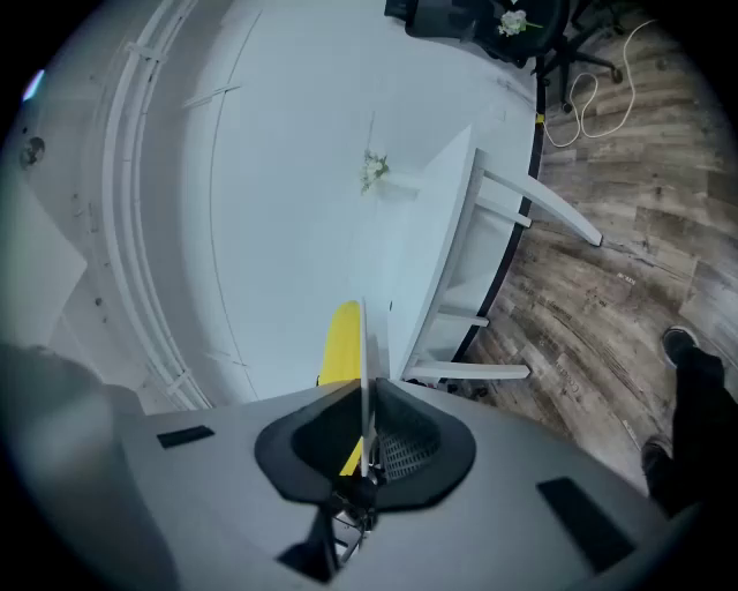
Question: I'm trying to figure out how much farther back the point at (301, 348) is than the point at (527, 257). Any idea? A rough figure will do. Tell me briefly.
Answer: Just about 60 cm.

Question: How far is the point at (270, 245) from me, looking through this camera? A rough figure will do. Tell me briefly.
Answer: About 112 cm.

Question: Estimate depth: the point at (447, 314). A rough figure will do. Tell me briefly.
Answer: Approximately 122 cm.

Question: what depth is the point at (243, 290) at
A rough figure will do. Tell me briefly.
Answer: Looks like 129 cm.

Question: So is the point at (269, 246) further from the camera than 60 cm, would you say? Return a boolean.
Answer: True

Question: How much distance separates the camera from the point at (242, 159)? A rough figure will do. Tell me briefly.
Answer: I'd estimate 86 cm.

